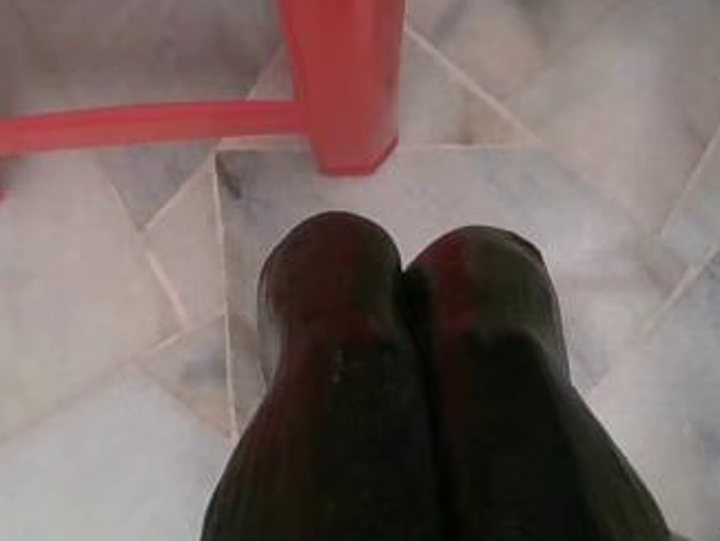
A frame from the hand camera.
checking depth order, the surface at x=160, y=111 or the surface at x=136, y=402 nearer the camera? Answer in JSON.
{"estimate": "surface at x=160, y=111"}
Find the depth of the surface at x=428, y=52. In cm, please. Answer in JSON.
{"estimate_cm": 67.8}
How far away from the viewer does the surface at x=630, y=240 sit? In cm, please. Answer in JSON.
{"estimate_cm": 67.4}
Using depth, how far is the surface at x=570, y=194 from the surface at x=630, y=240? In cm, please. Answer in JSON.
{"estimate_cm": 5.6}
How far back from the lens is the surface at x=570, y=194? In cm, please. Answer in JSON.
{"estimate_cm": 67.5}
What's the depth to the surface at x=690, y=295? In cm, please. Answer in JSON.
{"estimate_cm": 67.3}
